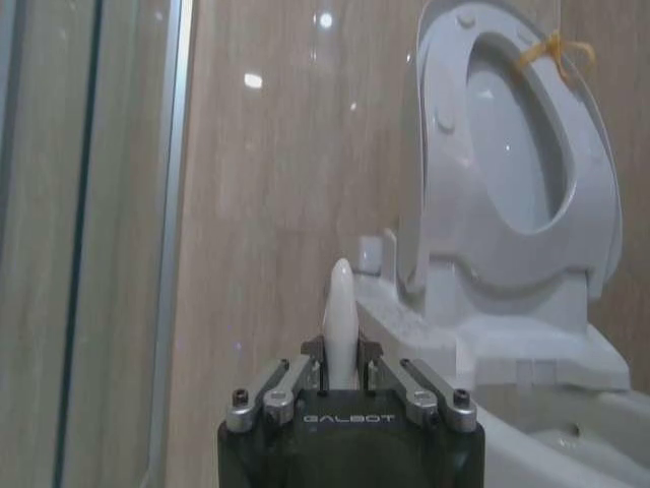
Which is closer: the surface at [233, 330], the surface at [341, 196]?
Answer: surface at [233, 330]
Work out how far the surface at [233, 84] is from the camera's viewpoint. (Unit: cm) Just the number.
Answer: 78.1
Which one is closer to the lens, the surface at [452, 312] or the surface at [330, 222], in this image?
Answer: surface at [452, 312]
Check whether the surface at [125, 402] lies at a greater depth than the surface at [56, 283].
Answer: Yes.
Straight-line distance, the surface at [330, 222] to the surface at [452, 312]? (Unit: cm) Just the number.
Answer: 36.7
